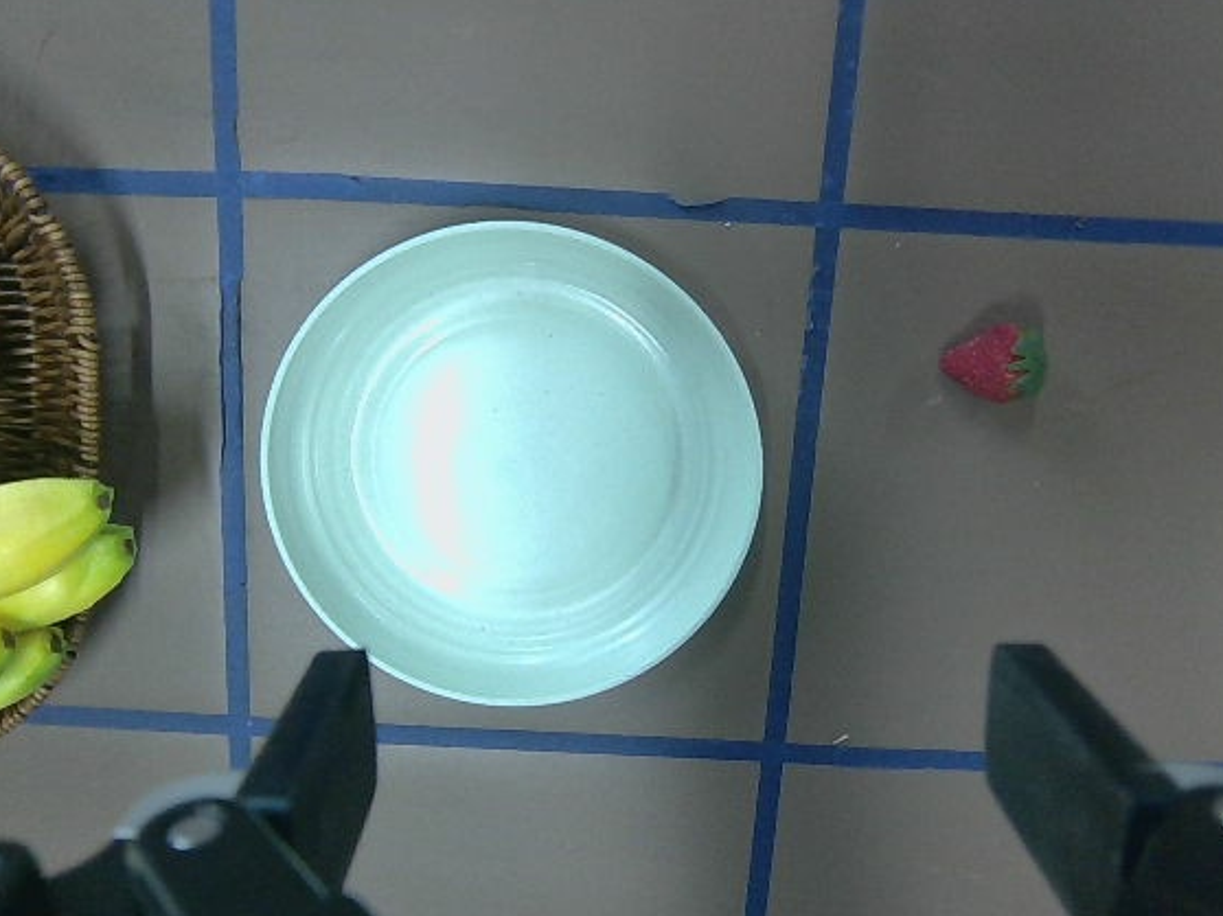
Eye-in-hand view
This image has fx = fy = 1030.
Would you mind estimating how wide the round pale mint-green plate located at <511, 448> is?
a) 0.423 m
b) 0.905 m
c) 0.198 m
c

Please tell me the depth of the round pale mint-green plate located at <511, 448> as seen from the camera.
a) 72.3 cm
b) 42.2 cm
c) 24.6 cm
b

